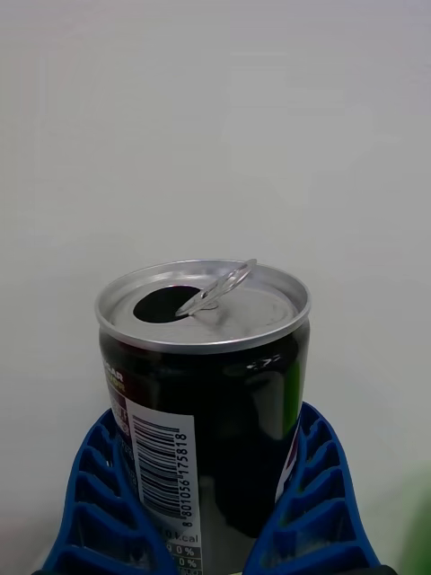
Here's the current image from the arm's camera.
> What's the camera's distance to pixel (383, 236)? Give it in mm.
195 millimeters
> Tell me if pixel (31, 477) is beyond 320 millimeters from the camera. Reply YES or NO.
NO
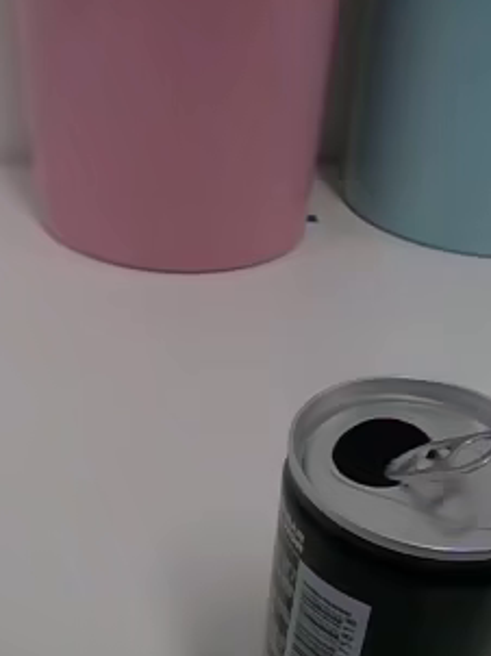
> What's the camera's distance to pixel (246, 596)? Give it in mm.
249 millimeters
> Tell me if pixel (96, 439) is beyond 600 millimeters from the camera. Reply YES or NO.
NO
